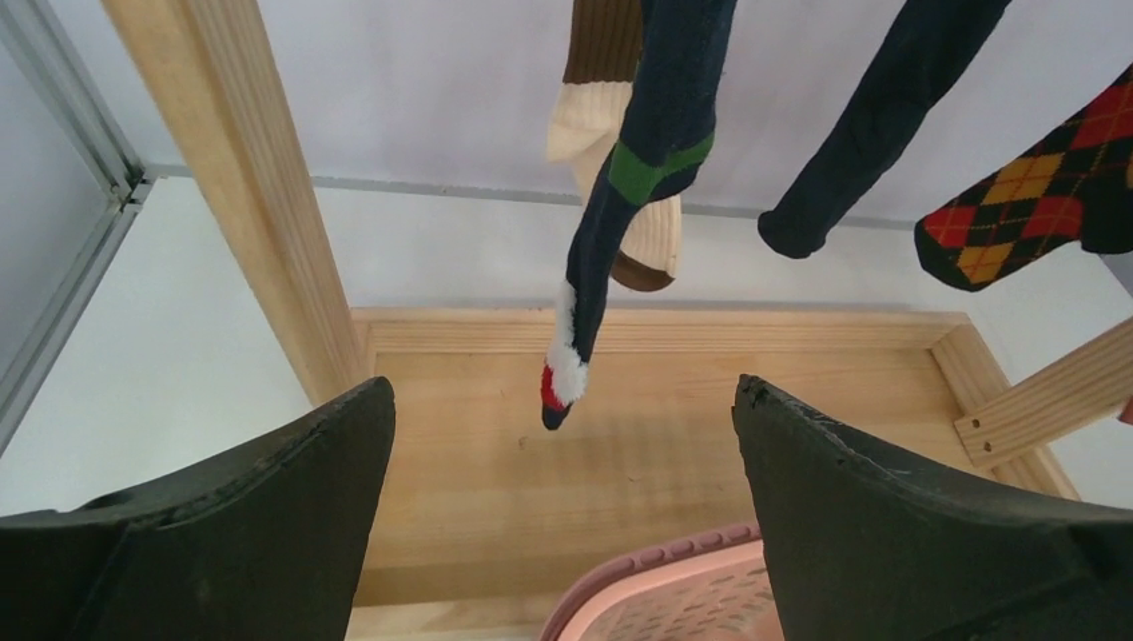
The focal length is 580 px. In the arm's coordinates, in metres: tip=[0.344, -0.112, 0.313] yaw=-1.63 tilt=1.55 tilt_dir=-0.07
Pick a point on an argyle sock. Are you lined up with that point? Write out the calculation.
Argyle sock: pixel (1052, 200)
Where the gripper would land if lowered vertically: (502, 608)
Offset right in the image ≈ 0.343 m
Offset up in the image ≈ 0.219 m
Image right, in the arm's axes = (cos(yaw), sin(yaw)) = (cos(-1.63), sin(-1.63)) = (-0.059, -0.998)
Image up, in the arm's axes = (-sin(yaw), cos(yaw)) = (0.998, -0.059)
Move = offset right · image right + offset up · image up = 0.343 · (-0.059, -0.998) + 0.219 · (0.998, -0.059) = (0.198, -0.355) m
New position = tip + move = (0.344, -0.112) + (0.198, -0.355) = (0.542, -0.467) m
Length of the move = √(0.198² + (-0.355)²) = 0.406 m
Lined up (within 0.02 m)? 0.406 ≥ 0.02, so no
